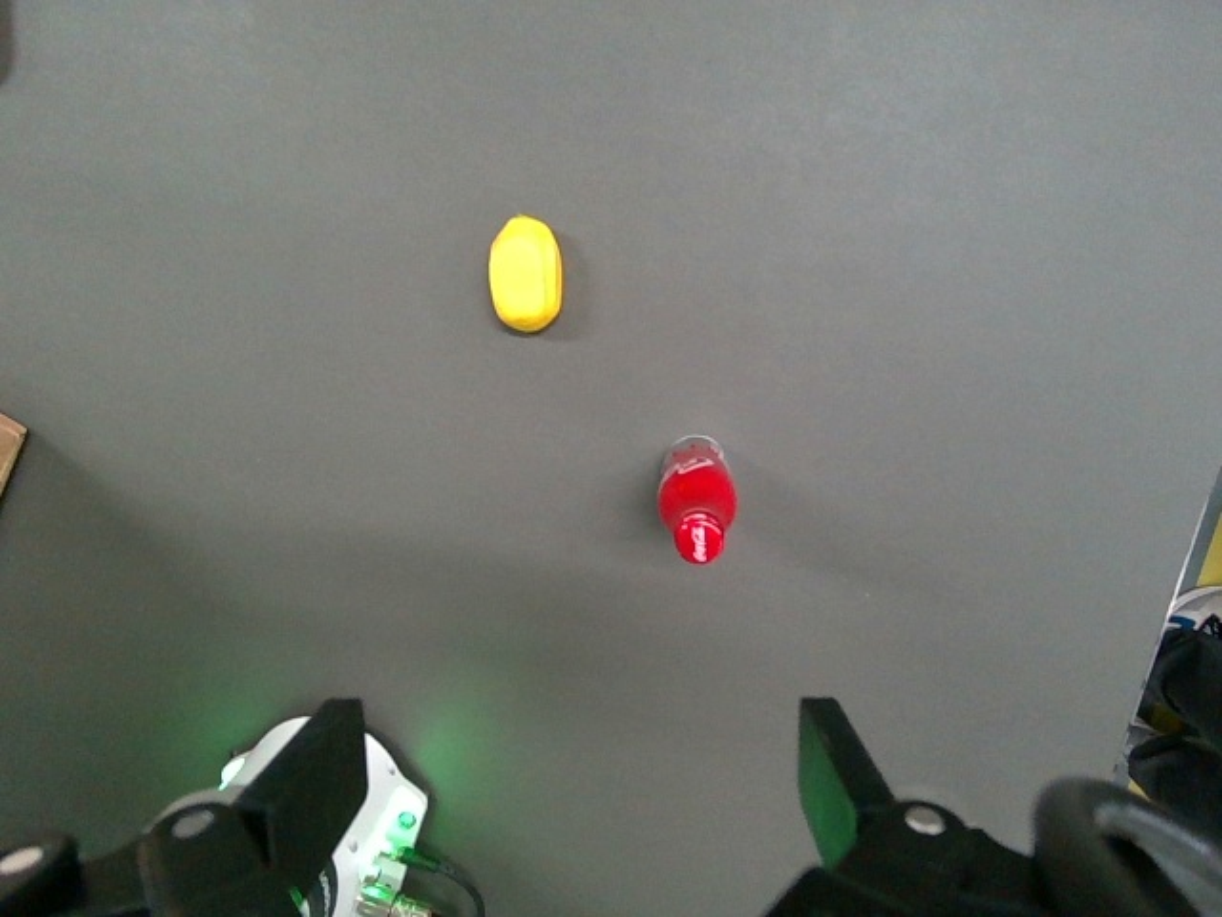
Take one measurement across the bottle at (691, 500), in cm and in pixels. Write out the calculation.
Physical span ≈ 4.8 cm
Edge pixels: (659, 500), (736, 500)
Span in pixels = 736 − 659 = 77 px
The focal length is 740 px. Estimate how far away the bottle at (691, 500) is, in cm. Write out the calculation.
Depth = focal length × physical span ÷ span in pixels = 740 × 4.8 ÷ 77 = 46.1 cm
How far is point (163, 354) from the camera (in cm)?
59.7
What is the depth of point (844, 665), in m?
0.612
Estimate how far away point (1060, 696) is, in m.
0.605
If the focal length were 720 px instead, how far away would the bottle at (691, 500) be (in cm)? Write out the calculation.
Depth = focal length × physical span ÷ span in pixels = 720 × 4.8 ÷ 77 = 44.9 cm
